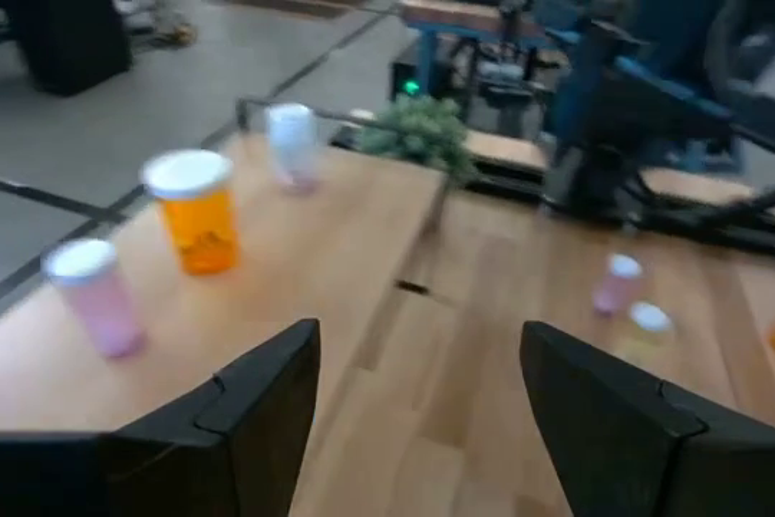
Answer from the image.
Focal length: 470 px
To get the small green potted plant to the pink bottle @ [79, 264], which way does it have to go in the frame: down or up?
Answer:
Down
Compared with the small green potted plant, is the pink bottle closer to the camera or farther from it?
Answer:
Closer
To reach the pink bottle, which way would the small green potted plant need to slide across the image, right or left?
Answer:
Left
